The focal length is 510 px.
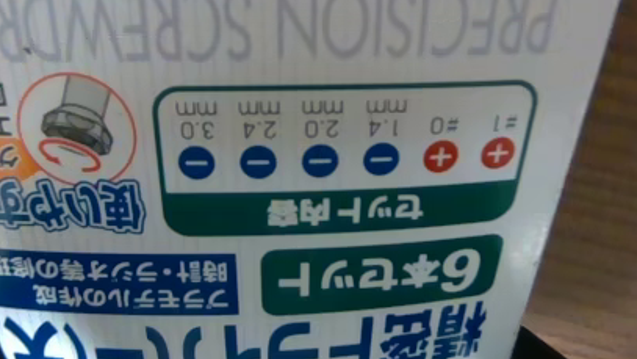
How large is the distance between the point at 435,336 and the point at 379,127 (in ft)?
0.094

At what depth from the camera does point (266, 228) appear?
5.3 centimetres

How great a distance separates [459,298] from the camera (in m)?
0.061

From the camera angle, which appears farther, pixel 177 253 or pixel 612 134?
pixel 612 134

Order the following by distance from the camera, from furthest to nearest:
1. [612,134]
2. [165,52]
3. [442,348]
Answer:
[612,134] > [442,348] > [165,52]

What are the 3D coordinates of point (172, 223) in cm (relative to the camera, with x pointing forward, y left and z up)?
(5.2, 1.5, -0.4)

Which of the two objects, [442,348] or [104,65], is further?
[442,348]

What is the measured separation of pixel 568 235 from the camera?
0.097 m

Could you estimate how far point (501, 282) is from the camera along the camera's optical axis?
61 millimetres

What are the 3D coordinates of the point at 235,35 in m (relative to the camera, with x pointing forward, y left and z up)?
(0.044, 0.007, 0.013)

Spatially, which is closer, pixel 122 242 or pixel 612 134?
pixel 122 242

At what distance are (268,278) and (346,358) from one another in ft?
0.050

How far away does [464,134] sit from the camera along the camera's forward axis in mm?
51

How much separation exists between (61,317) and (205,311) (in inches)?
0.66

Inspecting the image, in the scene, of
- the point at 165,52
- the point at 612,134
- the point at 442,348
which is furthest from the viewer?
the point at 612,134

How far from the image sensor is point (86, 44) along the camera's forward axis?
4.3cm

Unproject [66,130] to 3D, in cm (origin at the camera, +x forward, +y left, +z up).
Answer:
(4.7, 2.4, 0.5)

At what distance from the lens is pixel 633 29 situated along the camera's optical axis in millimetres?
77

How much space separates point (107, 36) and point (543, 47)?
40 millimetres

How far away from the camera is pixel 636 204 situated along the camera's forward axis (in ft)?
0.309

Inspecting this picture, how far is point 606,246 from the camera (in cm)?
9.9

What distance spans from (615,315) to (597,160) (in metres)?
0.038
